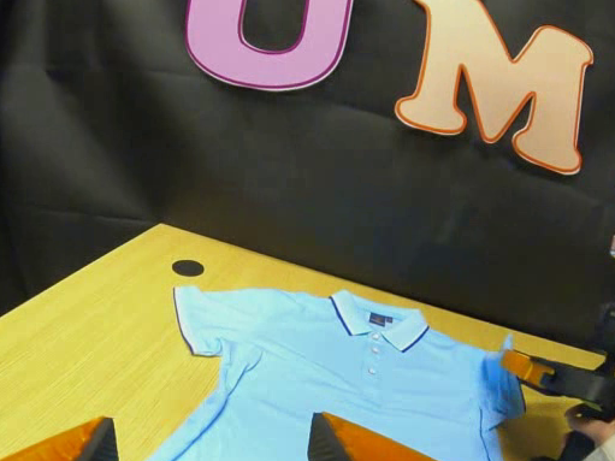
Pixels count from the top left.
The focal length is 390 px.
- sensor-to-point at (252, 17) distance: 55cm
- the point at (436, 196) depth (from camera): 60cm
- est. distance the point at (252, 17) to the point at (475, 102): 38cm
